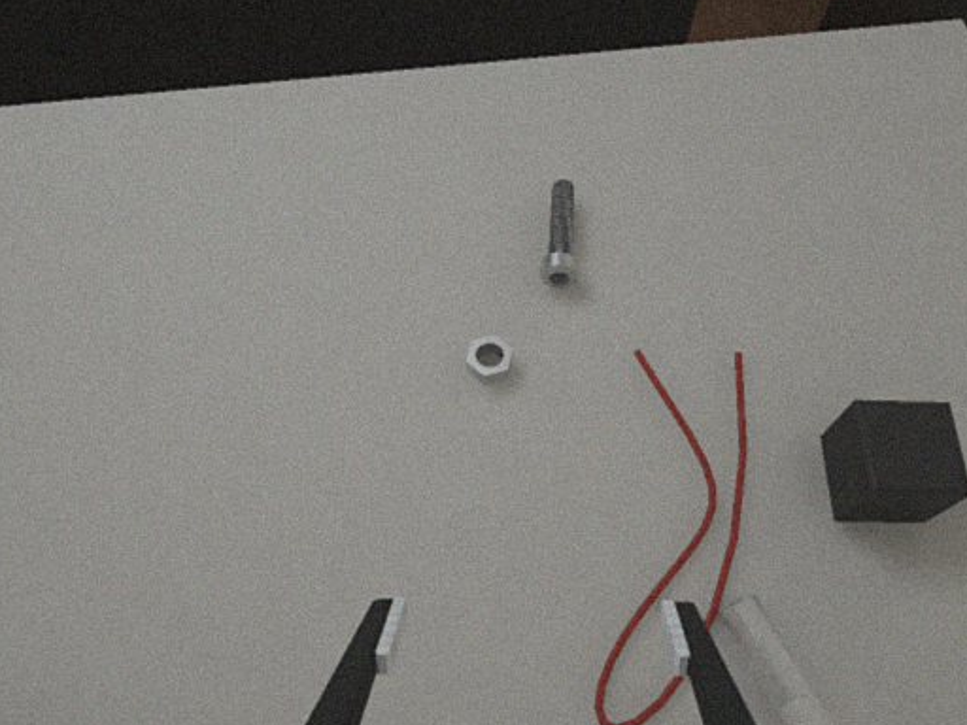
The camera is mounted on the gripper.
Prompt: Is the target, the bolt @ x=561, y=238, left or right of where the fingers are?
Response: right

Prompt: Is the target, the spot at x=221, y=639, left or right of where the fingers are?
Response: left

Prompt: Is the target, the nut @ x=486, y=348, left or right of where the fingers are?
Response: left

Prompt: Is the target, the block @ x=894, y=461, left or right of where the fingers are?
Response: right

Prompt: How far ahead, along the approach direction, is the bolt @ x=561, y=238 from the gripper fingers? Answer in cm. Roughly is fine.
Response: approx. 19 cm

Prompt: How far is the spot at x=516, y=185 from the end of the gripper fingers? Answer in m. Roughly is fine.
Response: approx. 0.24 m

